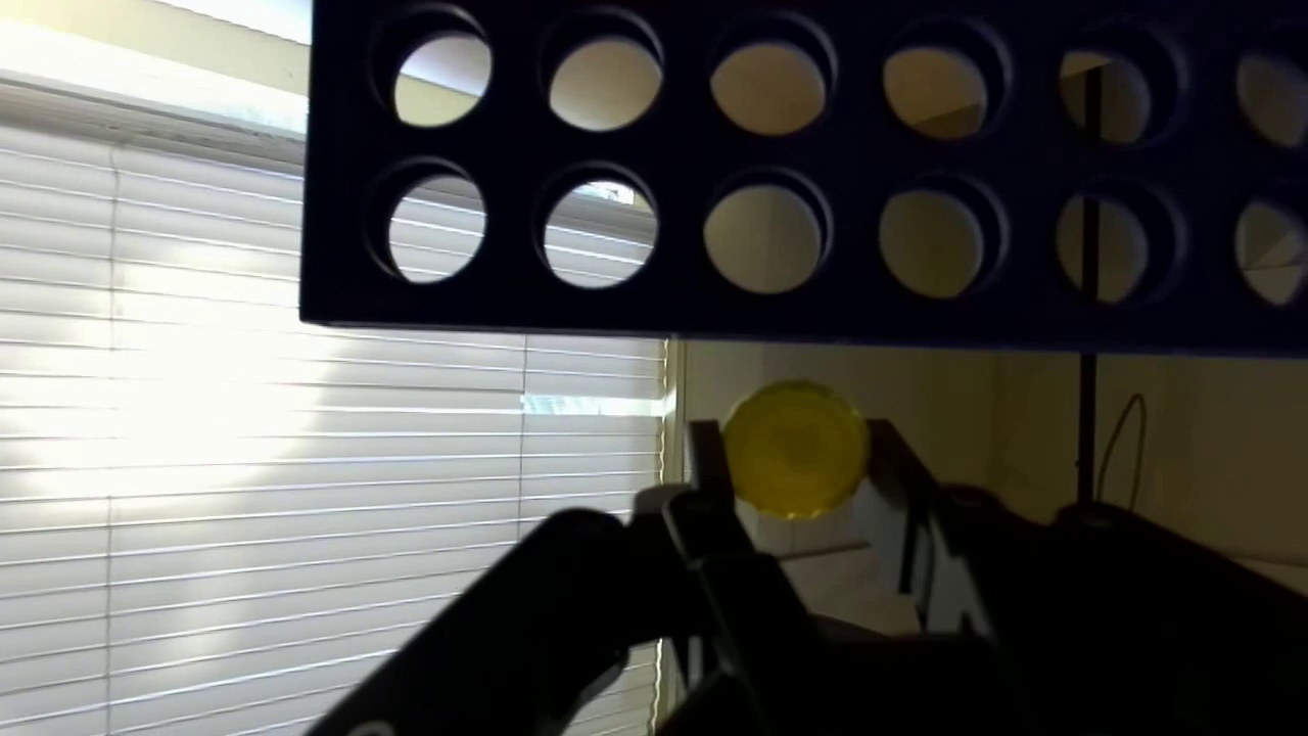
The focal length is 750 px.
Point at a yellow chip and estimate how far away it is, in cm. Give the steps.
Location: (797, 430)
Opposite edges: (786, 381), (809, 516)
Size in the image = √((809 - 786)² + (516 - 381)²) = 137 px
Physical size ≈ 2.8 cm
Distance = focal length · physical size / size in the image = 750 · 2.8 / 137 = 15.3 cm
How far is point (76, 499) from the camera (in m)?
0.507
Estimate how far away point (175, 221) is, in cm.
54.2
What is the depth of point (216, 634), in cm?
55.9
